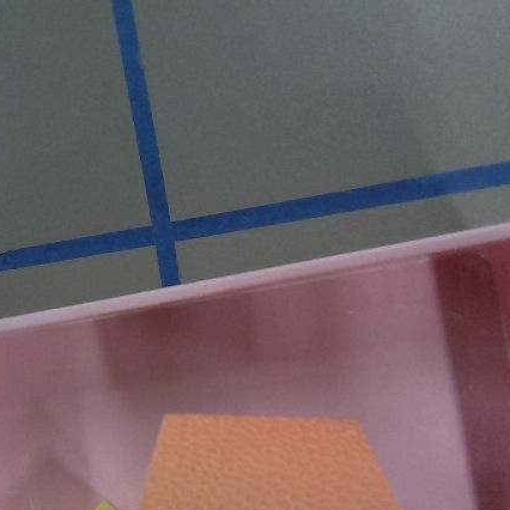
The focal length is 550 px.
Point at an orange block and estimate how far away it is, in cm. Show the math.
Pixel: (252, 496)
Endpoints: (144, 495), (392, 495)
Apparent size = 392 − 144 = 248 px
Physical size ≈ 6.0 cm
Distance from the camera = focal length × physical size ÷ apparent size = 550 × 6.0 ÷ 248 = 13.3 cm
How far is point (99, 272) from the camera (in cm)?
28.3
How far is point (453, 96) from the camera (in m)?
0.244
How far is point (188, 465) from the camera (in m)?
0.146
